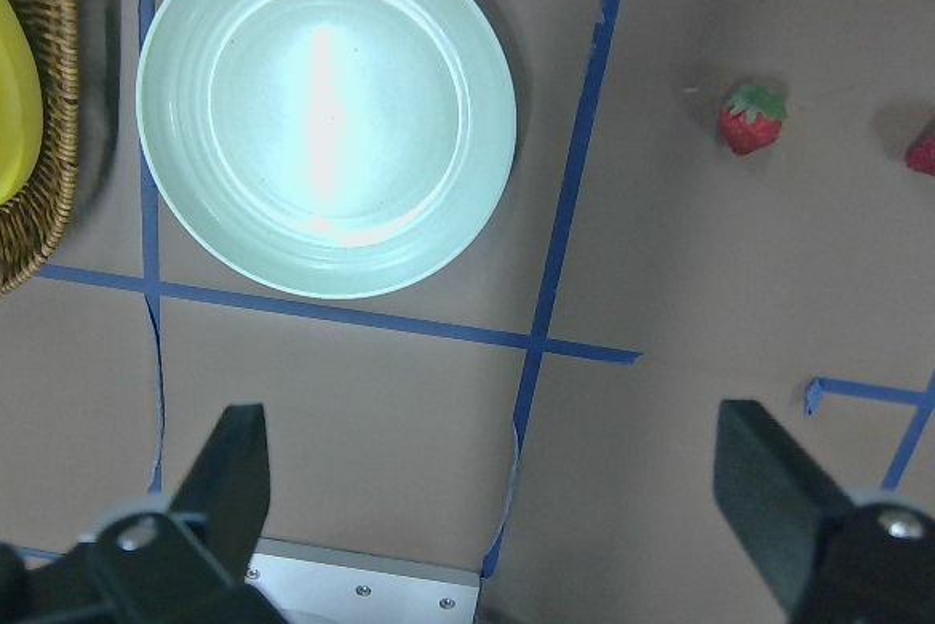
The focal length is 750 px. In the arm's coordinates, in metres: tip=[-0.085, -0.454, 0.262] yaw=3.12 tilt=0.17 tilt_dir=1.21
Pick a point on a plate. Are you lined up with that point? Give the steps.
Plate: pixel (326, 108)
Where the gripper would land: (495, 141)
Error right in the image ≈ -0.089 m
Error up in the image ≈ 0.015 m
Image right, in the arm's axes = (cos(yaw), sin(yaw)) = (cos(3.12), sin(3.12)) = (-1.000, 0.022)
Image up, in the arm's axes = (-sin(yaw), cos(yaw)) = (-0.022, -1.000)
Move = error right · image right + error up · image up = -0.089 · (-1.000, 0.022) + 0.015 · (-0.022, -1.000) = (0.089, -0.017) m
Goal = tip + move = (-0.085, -0.454) + (0.089, -0.017) = (0.004, -0.471) m
Distance to move = √(0.089² + (-0.017)²) = 0.091 m
Lined up (within 0.02 m)? 0.091 ≥ 0.02, so no
